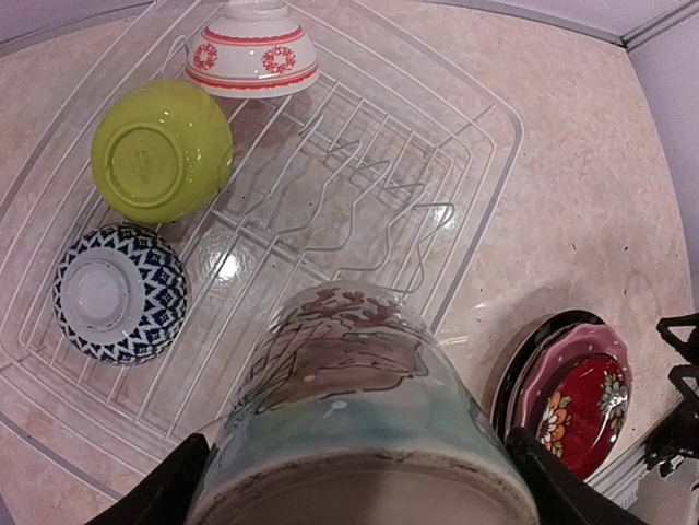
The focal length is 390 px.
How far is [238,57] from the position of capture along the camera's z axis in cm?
23.8

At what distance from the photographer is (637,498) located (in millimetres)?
463

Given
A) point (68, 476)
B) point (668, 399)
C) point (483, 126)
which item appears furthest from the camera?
point (668, 399)

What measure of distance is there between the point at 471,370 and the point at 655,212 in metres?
0.472

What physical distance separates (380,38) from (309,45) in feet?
0.559

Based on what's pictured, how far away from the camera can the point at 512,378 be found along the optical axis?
0.352m

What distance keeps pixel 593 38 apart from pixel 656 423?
0.705m

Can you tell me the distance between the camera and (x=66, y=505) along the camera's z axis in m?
0.256

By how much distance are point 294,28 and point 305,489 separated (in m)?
0.293

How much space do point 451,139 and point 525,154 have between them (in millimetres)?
110

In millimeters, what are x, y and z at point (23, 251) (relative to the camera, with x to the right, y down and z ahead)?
(-308, -12, 272)

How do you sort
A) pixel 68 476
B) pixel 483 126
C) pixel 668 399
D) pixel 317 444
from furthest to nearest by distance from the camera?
pixel 668 399, pixel 483 126, pixel 68 476, pixel 317 444

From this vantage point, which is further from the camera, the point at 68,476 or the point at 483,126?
the point at 483,126

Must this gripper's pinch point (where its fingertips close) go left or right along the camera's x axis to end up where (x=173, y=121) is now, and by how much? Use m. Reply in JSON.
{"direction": "left", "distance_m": 0.116}

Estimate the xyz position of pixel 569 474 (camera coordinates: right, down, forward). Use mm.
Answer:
(47, 45, 65)

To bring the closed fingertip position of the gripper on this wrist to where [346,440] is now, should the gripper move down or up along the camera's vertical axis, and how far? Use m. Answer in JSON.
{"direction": "up", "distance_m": 0.017}

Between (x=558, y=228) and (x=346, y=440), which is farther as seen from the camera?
(x=558, y=228)

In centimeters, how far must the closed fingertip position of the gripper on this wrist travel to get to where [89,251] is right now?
24.0

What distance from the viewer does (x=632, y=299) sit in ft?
1.573

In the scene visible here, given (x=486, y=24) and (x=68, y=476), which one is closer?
(x=68, y=476)

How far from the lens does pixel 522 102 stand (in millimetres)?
446

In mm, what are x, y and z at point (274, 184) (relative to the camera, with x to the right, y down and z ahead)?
(-70, -73, 347)

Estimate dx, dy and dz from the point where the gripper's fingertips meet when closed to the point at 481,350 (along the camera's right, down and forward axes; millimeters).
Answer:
(138, 43, 297)

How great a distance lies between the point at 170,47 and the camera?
328 millimetres

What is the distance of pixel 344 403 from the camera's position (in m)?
0.080

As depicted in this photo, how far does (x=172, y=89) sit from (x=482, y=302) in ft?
1.155

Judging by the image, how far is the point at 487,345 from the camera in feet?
1.294
